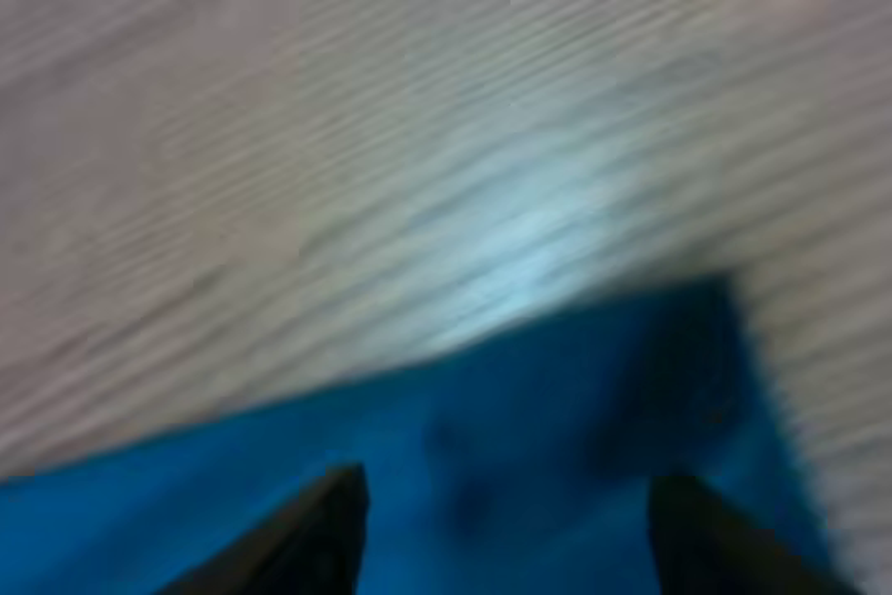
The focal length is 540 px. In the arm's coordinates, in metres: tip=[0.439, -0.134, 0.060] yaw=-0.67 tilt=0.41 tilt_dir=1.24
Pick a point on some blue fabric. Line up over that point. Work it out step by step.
Blue fabric: at (527, 428)
Spot straight below the gripper: (538, 403)
Gap right in the image ~ -0.003 m
Gap up in the image ~ -0.007 m
Image right, in the arm's axes = (cos(yaw), sin(yaw)) = (cos(-0.67), sin(-0.67)) = (0.784, -0.621)
Image up, in the arm's axes = (-sin(yaw), cos(yaw)) = (0.621, 0.784)
Move = gap right * image right + gap up * image up = -0.003 * (0.784, -0.621) + (-0.007) * (0.621, 0.784) = (-0.007, -0.004) m
Goal = tip + move = (0.439, -0.134) + (-0.007, -0.004) = (0.432, -0.138) m
Length of the move = sqrt((-0.007)**2 + (-0.004)**2) = 0.008 m
Already lined up (within 0.02 m)? 0.008 < 0.02, so yes
